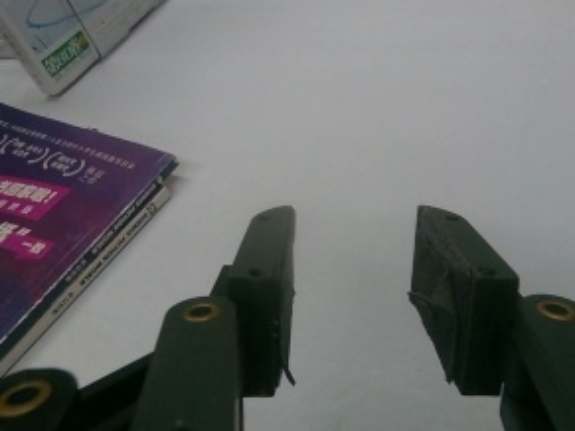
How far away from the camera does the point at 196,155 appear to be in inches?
9.94

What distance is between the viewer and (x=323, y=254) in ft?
0.61

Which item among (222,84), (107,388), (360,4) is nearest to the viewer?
(107,388)

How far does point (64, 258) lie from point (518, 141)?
22.1cm

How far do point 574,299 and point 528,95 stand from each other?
0.400 feet

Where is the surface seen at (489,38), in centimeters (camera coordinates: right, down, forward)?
(12.8, -11.2, 26.2)

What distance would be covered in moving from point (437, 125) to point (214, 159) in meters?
0.12

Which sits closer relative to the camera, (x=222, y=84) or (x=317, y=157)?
(x=317, y=157)

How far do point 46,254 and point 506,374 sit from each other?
200 mm

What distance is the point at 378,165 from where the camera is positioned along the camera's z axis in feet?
0.70

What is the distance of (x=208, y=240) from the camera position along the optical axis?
208 mm

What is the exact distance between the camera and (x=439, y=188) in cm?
19.5

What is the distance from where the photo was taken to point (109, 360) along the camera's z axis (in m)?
0.18

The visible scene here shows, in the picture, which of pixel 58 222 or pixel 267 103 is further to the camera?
pixel 267 103

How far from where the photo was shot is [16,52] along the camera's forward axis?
1.034 feet

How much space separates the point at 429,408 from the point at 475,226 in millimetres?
78

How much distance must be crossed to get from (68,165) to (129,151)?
0.115 ft

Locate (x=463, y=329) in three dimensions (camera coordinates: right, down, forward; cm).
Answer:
(3.1, 2.0, 7.4)

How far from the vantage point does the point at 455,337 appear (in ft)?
0.25

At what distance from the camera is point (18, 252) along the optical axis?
0.21 m

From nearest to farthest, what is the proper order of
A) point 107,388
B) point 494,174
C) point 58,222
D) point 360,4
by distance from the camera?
point 107,388 → point 494,174 → point 58,222 → point 360,4

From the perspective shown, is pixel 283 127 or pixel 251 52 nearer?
pixel 283 127

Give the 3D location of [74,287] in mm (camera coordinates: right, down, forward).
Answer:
(-96, 33, 201)
